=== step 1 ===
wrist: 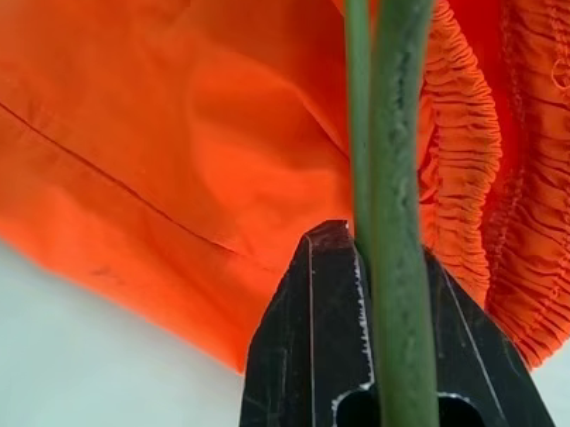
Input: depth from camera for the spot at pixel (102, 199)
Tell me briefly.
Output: Estimated at 16.1 centimetres.
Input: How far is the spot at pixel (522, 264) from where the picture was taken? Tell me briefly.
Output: About 12.0 centimetres from the camera.
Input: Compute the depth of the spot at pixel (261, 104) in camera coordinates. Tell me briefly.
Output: 15.8 centimetres.
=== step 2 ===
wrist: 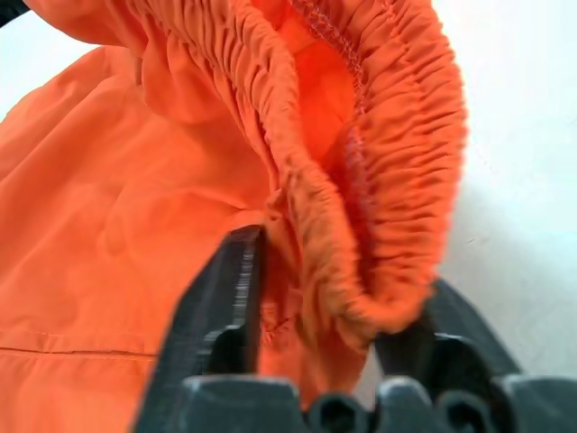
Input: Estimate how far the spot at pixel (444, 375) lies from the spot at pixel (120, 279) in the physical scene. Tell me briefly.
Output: Looks like 13.7 centimetres.
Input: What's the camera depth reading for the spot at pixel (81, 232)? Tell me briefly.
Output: Close to 17.7 centimetres.
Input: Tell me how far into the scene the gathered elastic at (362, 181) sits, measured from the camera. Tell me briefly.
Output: It's about 7.4 centimetres away.
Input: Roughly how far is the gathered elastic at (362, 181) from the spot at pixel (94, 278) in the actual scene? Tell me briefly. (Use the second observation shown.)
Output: roughly 14.1 centimetres
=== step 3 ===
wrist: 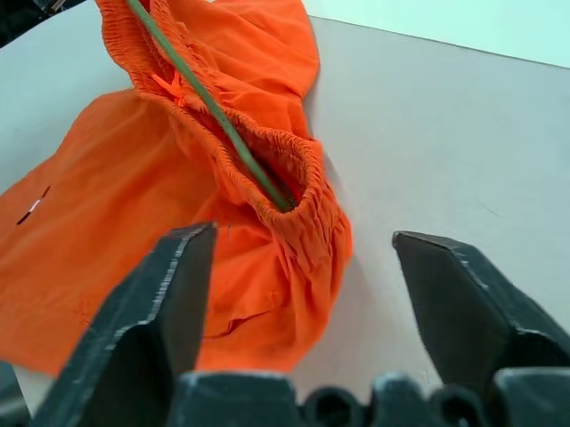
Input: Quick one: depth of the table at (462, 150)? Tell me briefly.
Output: It's roughly 21.9 centimetres from the lens.
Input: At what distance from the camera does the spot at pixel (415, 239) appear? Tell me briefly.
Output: It's roughly 9.5 centimetres from the lens.
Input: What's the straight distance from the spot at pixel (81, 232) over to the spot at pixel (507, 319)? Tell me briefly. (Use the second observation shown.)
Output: Estimated: 18.9 centimetres.
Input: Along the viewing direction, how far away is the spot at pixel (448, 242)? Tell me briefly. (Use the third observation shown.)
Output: 8.2 centimetres, roughly.
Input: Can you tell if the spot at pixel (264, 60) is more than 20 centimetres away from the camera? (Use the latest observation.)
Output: Yes.
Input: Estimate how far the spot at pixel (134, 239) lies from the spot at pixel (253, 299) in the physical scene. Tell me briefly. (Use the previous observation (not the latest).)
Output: Just about 11.1 centimetres.
